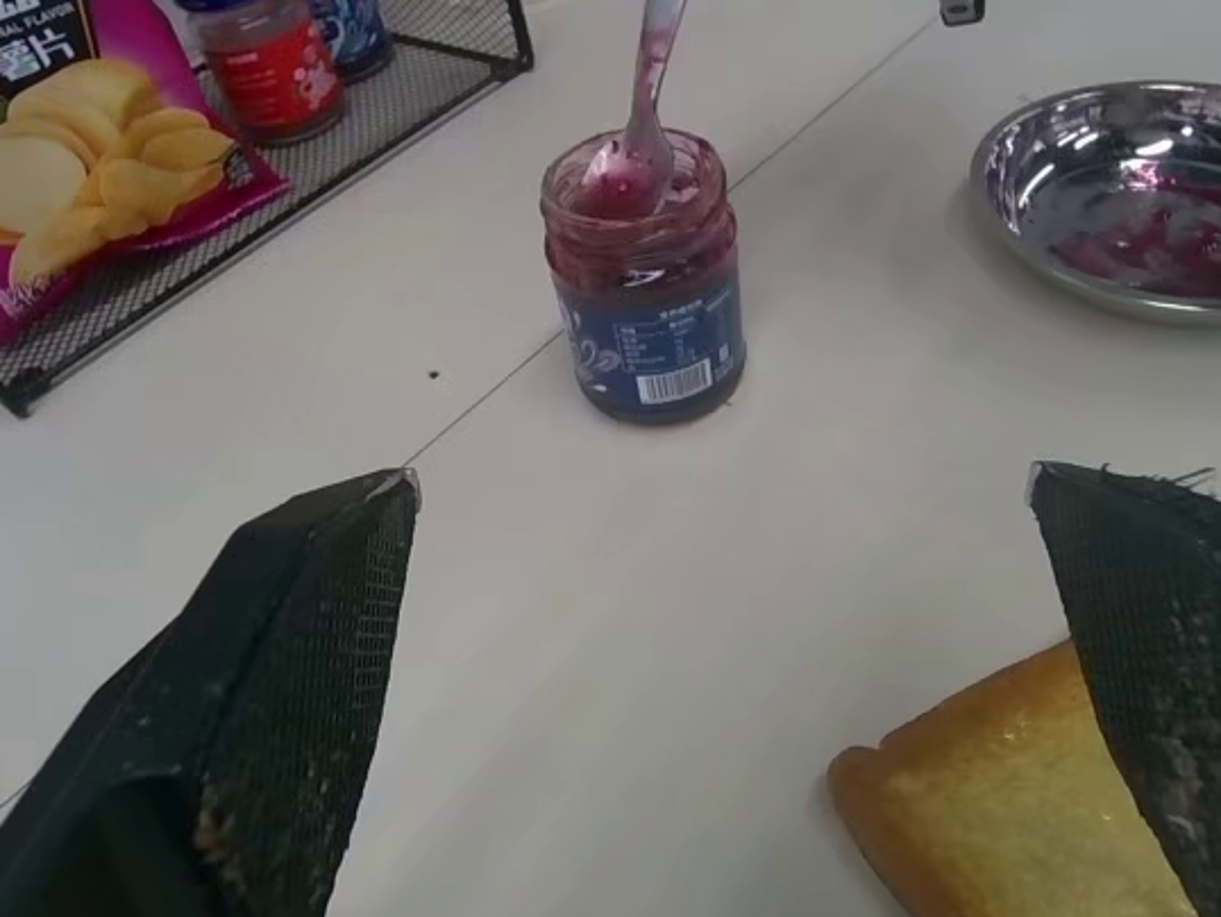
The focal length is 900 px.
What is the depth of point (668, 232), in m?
0.25
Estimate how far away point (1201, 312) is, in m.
0.28
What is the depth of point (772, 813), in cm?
20.7
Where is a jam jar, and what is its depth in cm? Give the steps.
Location: (645, 287)
Opposite edges: (554, 284), (736, 271)
Span in the image = √((736 - 554)² + (284 - 271)²) = 182 px
Real span ≈ 5.3 cm
Distance from the camera = focal length × real span / span in the image = 900 × 5.3 / 182 = 26.2 cm
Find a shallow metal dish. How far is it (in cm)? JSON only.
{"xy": [1176, 203], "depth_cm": 32.7}
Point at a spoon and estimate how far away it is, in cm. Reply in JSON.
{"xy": [632, 173], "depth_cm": 25.2}
